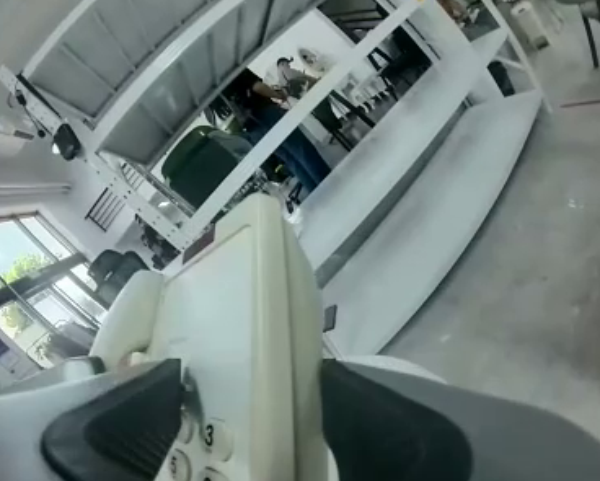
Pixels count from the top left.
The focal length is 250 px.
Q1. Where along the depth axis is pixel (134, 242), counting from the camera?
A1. That's 6.18 metres.

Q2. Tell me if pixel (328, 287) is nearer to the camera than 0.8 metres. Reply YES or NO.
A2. NO

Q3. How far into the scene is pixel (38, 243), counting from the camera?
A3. The depth is 3.89 metres.

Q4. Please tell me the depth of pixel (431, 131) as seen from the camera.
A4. Close to 0.87 metres.

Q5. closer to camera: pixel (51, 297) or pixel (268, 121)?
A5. Should be pixel (268, 121).

